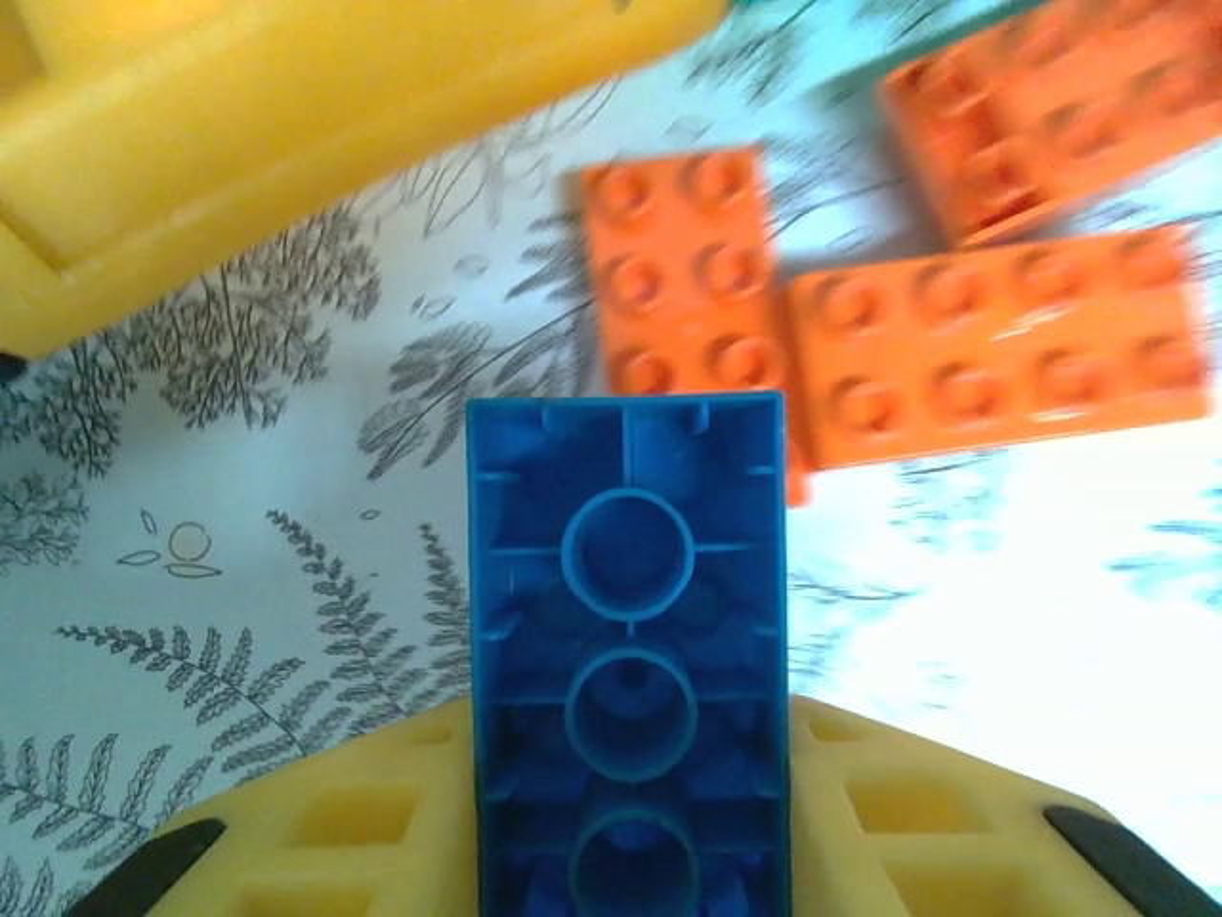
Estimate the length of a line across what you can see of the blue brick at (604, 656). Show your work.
Real size ≈ 3.2 cm
Edges: (475, 659), (786, 654)
Size in the image = sqrt((786 - 475)^2 + (659 - 654)^2) = 311 px
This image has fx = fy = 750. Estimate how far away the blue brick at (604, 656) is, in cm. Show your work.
Distance = focal length * real size / size in the image = 750 * 3.2 / 311 = 7.7 cm
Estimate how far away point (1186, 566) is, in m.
0.13
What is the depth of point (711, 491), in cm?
7.9
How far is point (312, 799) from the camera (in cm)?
7.0
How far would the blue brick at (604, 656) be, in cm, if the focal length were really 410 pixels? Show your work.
Distance = focal length * real size / size in the image = 410 * 3.2 / 311 = 4.2 cm
